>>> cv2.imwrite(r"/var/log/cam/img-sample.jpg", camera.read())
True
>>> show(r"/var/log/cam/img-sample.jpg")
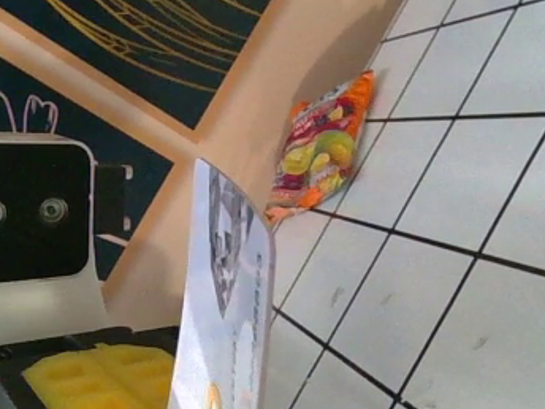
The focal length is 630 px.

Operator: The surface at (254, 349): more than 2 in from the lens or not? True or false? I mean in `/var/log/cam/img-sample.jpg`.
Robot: true
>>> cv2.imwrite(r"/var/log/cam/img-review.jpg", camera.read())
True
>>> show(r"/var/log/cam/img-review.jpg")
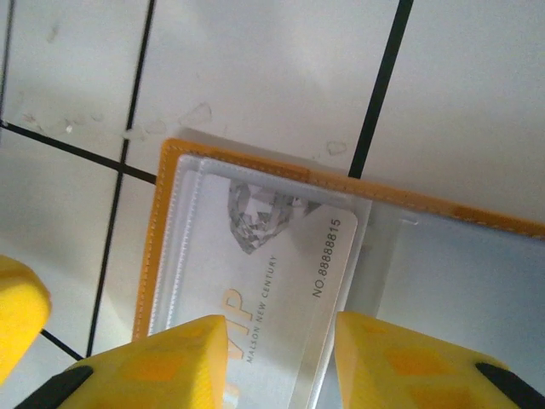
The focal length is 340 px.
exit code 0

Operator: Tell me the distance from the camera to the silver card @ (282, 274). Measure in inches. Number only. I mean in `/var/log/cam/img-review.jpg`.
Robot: 4.2
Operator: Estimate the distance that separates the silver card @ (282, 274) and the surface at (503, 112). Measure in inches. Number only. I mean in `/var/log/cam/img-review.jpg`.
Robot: 3.0
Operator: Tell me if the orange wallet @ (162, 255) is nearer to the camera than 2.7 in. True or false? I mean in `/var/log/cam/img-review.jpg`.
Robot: false
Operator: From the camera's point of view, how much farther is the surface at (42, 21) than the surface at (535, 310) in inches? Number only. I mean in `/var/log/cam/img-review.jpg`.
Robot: 3.3
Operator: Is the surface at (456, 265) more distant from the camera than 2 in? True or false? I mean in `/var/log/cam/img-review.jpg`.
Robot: true
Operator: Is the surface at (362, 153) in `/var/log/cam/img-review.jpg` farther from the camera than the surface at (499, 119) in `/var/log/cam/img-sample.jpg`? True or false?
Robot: false
